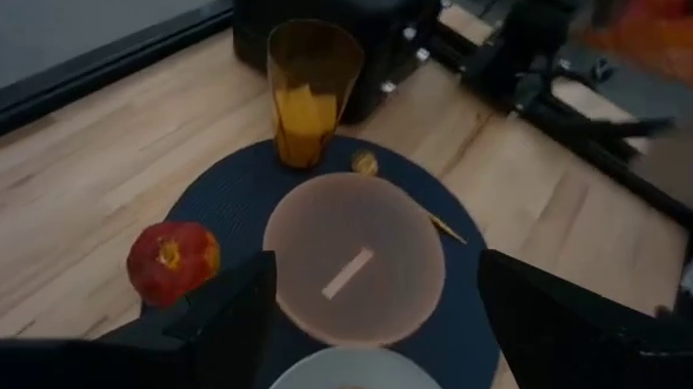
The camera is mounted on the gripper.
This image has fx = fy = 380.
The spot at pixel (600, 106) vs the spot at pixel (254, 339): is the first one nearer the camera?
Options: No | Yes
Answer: No
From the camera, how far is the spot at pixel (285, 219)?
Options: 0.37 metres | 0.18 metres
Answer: 0.37 metres
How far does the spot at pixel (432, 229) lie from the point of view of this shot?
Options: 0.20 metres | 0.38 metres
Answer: 0.38 metres
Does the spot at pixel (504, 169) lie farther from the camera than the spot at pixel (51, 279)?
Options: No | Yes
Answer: Yes
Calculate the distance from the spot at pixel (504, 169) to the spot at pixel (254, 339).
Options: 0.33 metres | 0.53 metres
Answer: 0.53 metres
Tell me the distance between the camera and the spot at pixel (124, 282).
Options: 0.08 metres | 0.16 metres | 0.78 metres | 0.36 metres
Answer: 0.36 metres
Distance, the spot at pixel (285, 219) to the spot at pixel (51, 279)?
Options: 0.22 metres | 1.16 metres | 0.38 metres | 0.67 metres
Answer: 0.22 metres
